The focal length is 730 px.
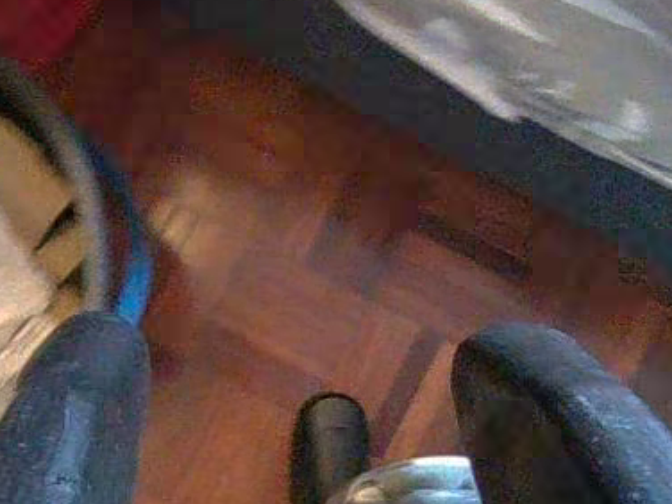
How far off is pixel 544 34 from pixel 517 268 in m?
0.32

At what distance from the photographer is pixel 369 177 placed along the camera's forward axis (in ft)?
2.28

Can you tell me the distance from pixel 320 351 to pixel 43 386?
1.994 feet

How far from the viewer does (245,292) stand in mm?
673

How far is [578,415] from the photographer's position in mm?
74

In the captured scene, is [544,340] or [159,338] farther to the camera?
[159,338]

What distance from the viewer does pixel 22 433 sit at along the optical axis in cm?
6.3

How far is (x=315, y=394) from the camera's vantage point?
2.188ft

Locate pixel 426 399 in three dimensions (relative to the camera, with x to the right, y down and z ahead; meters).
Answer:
(0.081, 0.136, 0.676)

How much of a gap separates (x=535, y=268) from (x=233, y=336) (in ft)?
0.94

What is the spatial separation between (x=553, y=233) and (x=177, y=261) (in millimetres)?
351

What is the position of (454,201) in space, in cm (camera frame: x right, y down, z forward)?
(10.7, -4.7, 69.9)

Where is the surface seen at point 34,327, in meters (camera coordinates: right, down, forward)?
(-0.215, 0.053, 0.492)

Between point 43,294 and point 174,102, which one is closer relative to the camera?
point 43,294

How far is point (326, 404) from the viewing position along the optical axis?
0.65m

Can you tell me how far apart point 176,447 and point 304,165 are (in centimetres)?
28.9

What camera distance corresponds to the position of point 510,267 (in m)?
0.70

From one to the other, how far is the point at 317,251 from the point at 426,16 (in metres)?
0.29

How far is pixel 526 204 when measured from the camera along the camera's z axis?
2.316 feet

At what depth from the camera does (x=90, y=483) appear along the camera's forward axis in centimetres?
6.2

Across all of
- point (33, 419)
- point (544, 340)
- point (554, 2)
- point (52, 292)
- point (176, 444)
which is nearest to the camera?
point (33, 419)

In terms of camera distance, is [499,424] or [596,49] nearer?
[499,424]

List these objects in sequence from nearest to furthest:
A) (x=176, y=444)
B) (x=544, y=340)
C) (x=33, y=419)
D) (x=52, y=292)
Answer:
(x=33, y=419) → (x=544, y=340) → (x=52, y=292) → (x=176, y=444)
